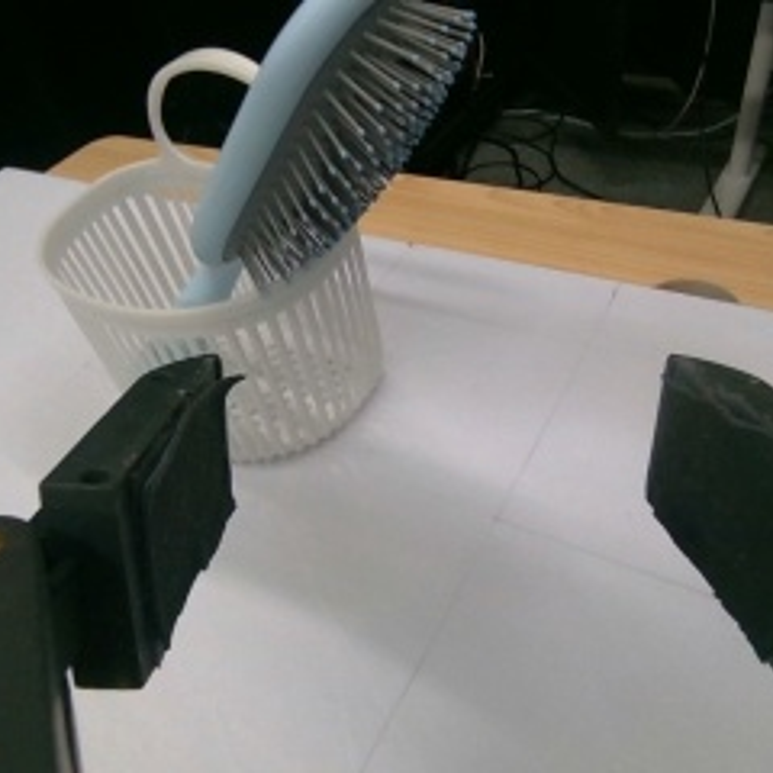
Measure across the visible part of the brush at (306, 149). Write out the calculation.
Actual size ~ 4.8 cm
Endpoints: (240, 116), (382, 187)
Size in pixels = sqrt((382 - 240)**2 + (187 - 116)**2) = 159 px
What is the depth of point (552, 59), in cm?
167.4
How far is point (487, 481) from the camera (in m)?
0.277
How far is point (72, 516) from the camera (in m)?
0.069
